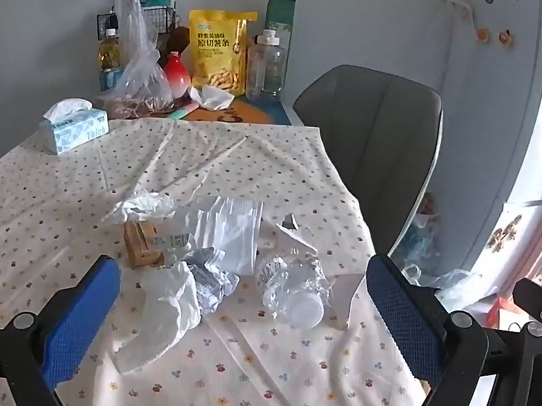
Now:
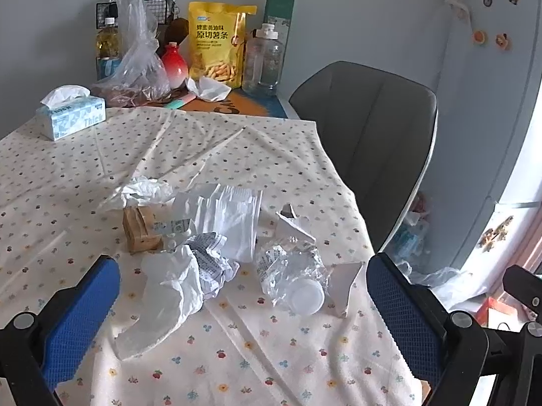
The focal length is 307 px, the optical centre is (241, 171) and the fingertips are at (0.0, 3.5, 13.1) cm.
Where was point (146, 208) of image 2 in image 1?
[146, 222]
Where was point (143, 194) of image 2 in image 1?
[144, 208]
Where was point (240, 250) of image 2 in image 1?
[241, 262]
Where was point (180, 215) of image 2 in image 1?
[180, 230]
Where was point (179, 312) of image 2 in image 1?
[177, 327]
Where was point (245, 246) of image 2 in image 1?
[246, 259]
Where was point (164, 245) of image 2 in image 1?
[165, 259]
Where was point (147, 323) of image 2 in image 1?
[146, 338]
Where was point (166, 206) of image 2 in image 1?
[167, 219]
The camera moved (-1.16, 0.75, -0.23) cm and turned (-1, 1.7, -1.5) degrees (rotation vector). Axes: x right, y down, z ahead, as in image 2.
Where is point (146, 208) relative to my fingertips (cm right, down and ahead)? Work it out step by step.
In image 1: (146, 222)
Lens distortion: small
Corrected for the turn = (146, 222) rotated by (1, -1.7, 1.5) degrees = (135, 214)
Shift in x = 135 − 146 = -11 px
Pixels from centre = 135 − 241 = -106 px
Depth = (focal length × move right − pixels from centre × move ahead) / shift = (307 × (-1.16) − (-106) × (-0.23)) / (-11) = (-356.12 − 24.38) / (-11) = -380.5 / (-11) = 34.6 cm
Right of the camera ≈ -11.1 cm
Down from the camera ≈ 4.4 cm
Offset = (right, down, depth) − fingertips = (-11.1, 4.4, 34.6) − (0.0, 3.5, 13.1) = (-11.1, 0.9, 21.5) cm
Between the fingers? no
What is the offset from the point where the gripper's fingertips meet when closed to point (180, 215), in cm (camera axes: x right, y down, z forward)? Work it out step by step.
In image 1: (180, 230)
Lens distortion: small
Corrected for the turn = (180, 230) rotated by (1, -1.7, 1.5) degrees = (169, 223)
Shift in x = 169 − 180 = -11 px
Pixels from centre = 169 − 241 = -72 px
Depth = (focal length × move right − pixels from centre × move ahead) / shift = (307 × (-1.16) − (-72) × (-0.23)) / (-11) = (-356.12 − 16.56) / (-11) = -372.68 / (-11) = 33.9 cm
Right of the camera ≈ -6.9 cm
Down from the camera ≈ 5.1 cm
Offset = (right, down, depth) − fingertips = (-6.9, 5.1, 33.9) − (0.0, 3.5, 13.1) = (-6.9, 1.6, 20.8) cm
Between the fingers? no
